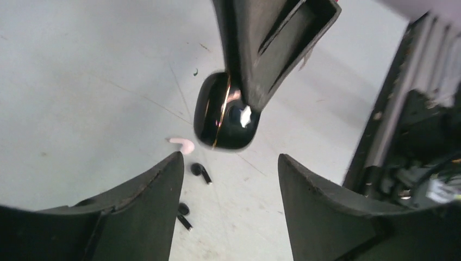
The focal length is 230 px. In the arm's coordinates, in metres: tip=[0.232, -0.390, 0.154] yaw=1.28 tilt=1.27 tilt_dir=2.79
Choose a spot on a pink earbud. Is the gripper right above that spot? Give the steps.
Pink earbud: pixel (185, 143)
Going straight down, the gripper lands at: (205, 189)
Gap right in the image ≈ -0.028 m
Gap up in the image ≈ 0.051 m
Image right, in the arm's axes = (cos(yaw), sin(yaw)) = (cos(1.28), sin(1.28)) = (0.287, 0.958)
Image up, in the arm's axes = (-sin(yaw), cos(yaw)) = (-0.958, 0.287)
Move = gap right × image right + gap up × image up = -0.028 × (0.287, 0.958) + 0.051 × (-0.958, 0.287) = (-0.057, -0.012) m
Goal = tip + move = (0.232, -0.390) + (-0.057, -0.012) = (0.175, -0.402) m
Distance to move = √((-0.057)² + (-0.012)²) = 0.058 m
Lined up (within 0.02 m)? 0.058 ≥ 0.02, so no
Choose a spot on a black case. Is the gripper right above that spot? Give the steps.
Black case: pixel (223, 117)
Going straight down, the gripper lands at: (205, 189)
Gap right in the image ≈ -0.006 m (as if seen from straight overhead; perspective puts the point's pixel right of the landing spot)
Gap up in the image ≈ 0.022 m
Image right, in the arm's axes = (cos(yaw), sin(yaw)) = (cos(1.28), sin(1.28)) = (0.287, 0.958)
Image up, in the arm's axes = (-sin(yaw), cos(yaw)) = (-0.958, 0.287)
Move = gap right × image right + gap up × image up = -0.006 × (0.287, 0.958) + 0.022 × (-0.958, 0.287) = (-0.023, 0.001) m
Goal = tip + move = (0.232, -0.390) + (-0.023, 0.001) = (0.209, -0.389) m
Distance to move = √((-0.023)² + 0.001²) = 0.023 m
Lined up (within 0.02 m)? 0.023 ≥ 0.02, so no
